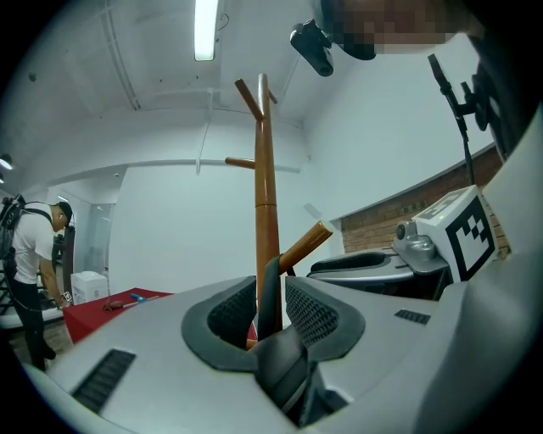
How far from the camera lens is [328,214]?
1.352 meters

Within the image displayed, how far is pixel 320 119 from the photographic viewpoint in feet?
4.465

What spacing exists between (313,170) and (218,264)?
5.106 ft

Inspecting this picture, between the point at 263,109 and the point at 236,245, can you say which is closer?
the point at 263,109

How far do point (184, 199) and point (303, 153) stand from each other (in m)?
1.550

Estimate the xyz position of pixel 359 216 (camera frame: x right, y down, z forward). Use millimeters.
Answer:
(852, 4, 1113)

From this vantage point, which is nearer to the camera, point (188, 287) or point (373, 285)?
point (373, 285)

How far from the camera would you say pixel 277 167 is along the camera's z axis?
1.480 meters

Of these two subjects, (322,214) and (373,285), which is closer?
(373,285)

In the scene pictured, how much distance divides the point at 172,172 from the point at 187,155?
0.249 metres

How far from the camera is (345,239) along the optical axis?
1.274 metres

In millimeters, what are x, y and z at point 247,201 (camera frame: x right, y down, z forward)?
(-249, -153, 1311)

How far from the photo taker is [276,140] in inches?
61.52

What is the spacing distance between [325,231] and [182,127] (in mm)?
2036

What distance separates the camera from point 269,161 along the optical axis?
204mm

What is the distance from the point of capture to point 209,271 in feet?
3.518

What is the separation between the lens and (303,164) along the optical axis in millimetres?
1577
